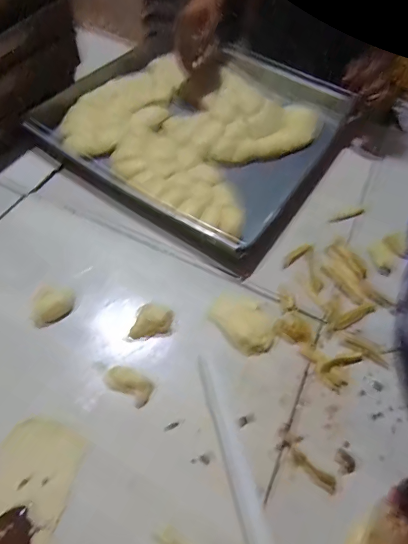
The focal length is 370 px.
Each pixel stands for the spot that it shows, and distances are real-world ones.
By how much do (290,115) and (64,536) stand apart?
743 mm

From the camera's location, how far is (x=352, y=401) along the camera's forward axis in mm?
453

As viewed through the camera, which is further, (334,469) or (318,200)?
(318,200)

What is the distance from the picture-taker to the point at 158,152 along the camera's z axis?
63.5 centimetres

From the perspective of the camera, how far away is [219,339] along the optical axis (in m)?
0.473

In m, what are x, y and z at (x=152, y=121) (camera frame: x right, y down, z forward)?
(-0.095, -0.277, 0.677)

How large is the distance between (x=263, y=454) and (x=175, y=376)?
13.4 centimetres

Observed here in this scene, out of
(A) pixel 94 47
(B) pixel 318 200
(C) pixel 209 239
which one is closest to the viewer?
(C) pixel 209 239

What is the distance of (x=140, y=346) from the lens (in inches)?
18.47

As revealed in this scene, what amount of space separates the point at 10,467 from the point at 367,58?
0.800 m

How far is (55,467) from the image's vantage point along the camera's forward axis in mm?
391

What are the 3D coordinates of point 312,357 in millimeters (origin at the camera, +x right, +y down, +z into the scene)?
(141, 111, 478)

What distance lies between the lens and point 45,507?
373 mm

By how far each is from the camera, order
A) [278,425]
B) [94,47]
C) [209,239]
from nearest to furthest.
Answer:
[278,425]
[209,239]
[94,47]

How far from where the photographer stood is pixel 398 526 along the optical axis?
393 mm

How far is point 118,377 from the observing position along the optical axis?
438 mm

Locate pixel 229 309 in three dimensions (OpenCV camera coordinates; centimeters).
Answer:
(3.4, 5.1, 50.0)

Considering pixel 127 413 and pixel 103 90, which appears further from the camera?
pixel 103 90

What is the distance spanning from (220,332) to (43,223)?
1.048 feet

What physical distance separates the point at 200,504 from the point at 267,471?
0.081m

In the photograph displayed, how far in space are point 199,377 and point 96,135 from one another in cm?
45.5

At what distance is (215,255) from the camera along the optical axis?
0.543 meters

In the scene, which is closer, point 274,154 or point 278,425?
point 278,425
